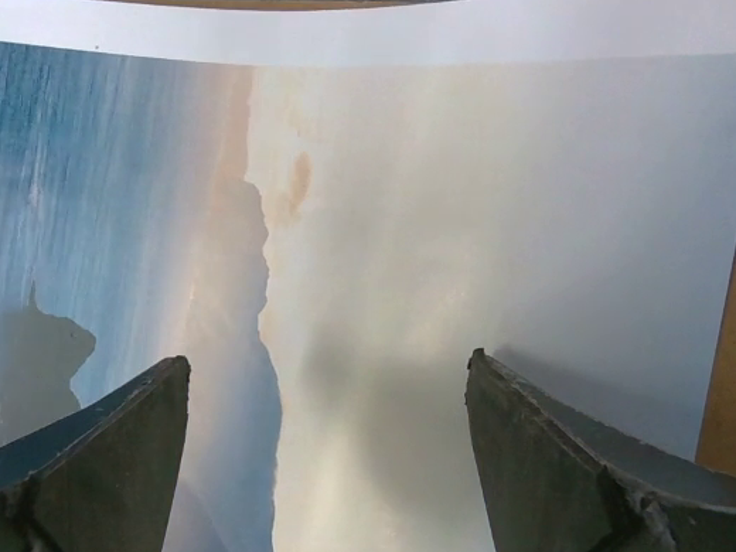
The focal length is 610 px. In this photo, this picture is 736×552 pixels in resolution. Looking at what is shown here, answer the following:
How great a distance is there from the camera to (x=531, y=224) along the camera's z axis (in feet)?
0.494

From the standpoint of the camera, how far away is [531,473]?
10.1 centimetres

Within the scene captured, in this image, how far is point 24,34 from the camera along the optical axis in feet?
0.834

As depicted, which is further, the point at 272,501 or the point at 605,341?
the point at 272,501

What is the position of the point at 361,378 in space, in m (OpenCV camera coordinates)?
(-0.002, 0.028, 0.168)

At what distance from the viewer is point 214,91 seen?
7.96 inches

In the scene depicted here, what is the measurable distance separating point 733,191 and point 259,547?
0.154 metres

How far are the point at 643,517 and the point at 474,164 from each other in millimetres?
107

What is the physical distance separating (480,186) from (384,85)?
0.136 ft

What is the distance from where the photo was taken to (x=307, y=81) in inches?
7.27

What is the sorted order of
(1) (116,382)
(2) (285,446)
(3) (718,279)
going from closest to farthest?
(3) (718,279), (2) (285,446), (1) (116,382)

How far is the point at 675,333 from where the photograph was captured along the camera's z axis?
0.135 meters

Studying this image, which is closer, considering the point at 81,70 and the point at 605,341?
the point at 605,341

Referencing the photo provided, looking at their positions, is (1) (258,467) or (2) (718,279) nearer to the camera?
(2) (718,279)

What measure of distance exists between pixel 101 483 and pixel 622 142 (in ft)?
0.418

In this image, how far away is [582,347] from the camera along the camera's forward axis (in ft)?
0.469

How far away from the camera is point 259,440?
182mm

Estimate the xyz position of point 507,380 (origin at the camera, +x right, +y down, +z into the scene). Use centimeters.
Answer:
(2.8, 2.1, 12.3)

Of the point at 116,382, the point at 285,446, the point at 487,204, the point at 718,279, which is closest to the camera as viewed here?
the point at 718,279

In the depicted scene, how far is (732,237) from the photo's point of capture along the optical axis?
132 millimetres

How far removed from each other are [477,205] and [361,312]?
0.042 metres

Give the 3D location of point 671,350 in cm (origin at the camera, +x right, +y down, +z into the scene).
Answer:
(6.5, 1.6, 13.5)

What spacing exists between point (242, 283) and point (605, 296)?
105 millimetres
